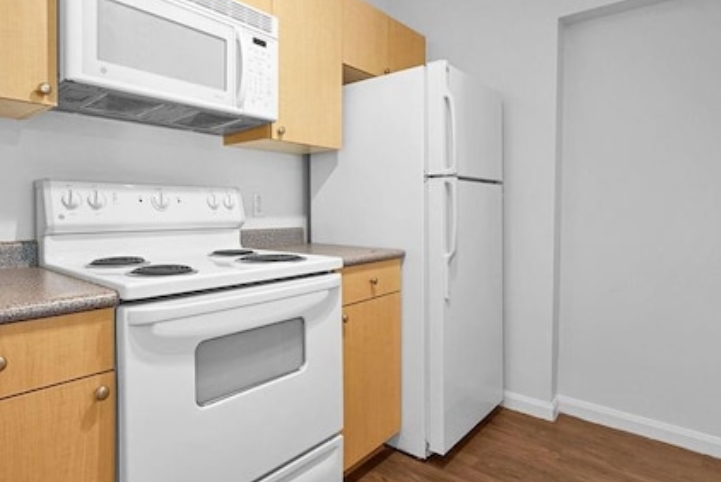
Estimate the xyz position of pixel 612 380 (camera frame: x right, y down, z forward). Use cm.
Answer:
(130, 72, 264)

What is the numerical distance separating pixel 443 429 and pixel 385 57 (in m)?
1.89

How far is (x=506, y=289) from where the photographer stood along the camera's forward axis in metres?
2.78

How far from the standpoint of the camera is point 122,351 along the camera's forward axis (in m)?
1.08

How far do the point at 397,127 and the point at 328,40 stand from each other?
1.71 feet

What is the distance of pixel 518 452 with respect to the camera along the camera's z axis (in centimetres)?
231

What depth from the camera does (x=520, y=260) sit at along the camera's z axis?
8.97ft

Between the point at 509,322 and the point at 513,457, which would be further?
the point at 509,322

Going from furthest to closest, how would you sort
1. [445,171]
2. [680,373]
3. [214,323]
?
[680,373] > [445,171] > [214,323]

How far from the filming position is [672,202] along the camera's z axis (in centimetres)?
244

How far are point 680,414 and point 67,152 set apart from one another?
2966mm

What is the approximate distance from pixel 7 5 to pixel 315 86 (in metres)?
1.20

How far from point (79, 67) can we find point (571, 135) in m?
2.43

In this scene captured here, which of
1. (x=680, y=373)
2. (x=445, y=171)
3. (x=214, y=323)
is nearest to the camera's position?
(x=214, y=323)

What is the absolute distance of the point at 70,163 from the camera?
5.15 ft

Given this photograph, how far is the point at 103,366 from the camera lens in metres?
1.07

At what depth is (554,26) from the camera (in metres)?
2.56

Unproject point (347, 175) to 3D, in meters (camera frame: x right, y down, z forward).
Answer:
(-0.08, -0.33, 2.33)

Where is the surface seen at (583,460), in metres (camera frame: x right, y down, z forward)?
(0.98, 0.98, 2.26)

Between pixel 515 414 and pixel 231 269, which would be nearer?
pixel 231 269

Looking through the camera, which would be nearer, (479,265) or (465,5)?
(479,265)

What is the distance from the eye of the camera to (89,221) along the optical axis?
58.9 inches

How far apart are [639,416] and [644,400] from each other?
0.28ft
